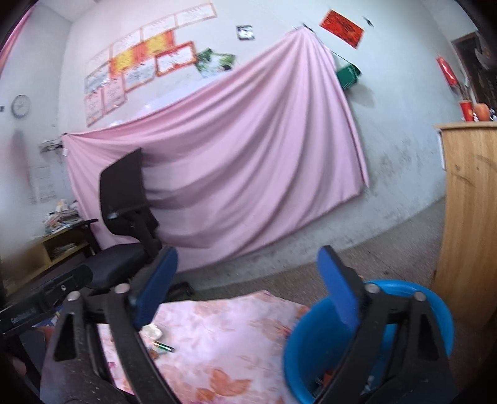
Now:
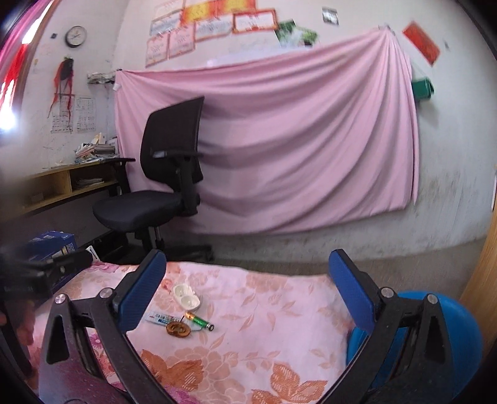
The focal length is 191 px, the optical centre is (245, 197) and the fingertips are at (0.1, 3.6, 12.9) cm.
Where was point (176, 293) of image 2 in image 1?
[145, 330]
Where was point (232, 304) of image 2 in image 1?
[185, 330]
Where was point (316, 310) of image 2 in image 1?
[246, 323]
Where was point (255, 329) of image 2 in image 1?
[202, 346]
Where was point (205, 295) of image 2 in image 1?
[166, 326]
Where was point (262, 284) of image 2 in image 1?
[206, 310]
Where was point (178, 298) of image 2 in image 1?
[147, 333]
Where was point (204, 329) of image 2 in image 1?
[167, 351]
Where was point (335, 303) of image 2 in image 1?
[271, 313]
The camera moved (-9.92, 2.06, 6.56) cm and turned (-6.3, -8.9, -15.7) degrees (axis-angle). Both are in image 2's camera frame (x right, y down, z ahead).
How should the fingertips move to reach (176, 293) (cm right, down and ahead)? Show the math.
Same point in image 1: (145, 330)
Lens distortion: too large to triangulate
Depth by eye ≈ 24.7 cm
Right of the camera ≈ -10.3 cm
Down from the camera ≈ 14.4 cm
From the fingertips = (right, down, depth) − fingertips = (-10.3, 14.4, 24.7) − (0.1, 3.6, 12.9) = (-10.4, 10.8, 11.8) cm
Would closing now pinch that exact spot? no
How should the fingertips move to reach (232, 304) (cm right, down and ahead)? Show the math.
Same point in image 1: (185, 330)
Lens distortion: too large to triangulate
Depth by eye ≈ 23.9 cm
Right of the camera ≈ -1.8 cm
Down from the camera ≈ 15.1 cm
From the fingertips = (right, down, depth) − fingertips = (-1.8, 15.1, 23.9) − (0.1, 3.6, 12.9) = (-1.9, 11.5, 11.0) cm
Would closing now pinch that exact spot? no
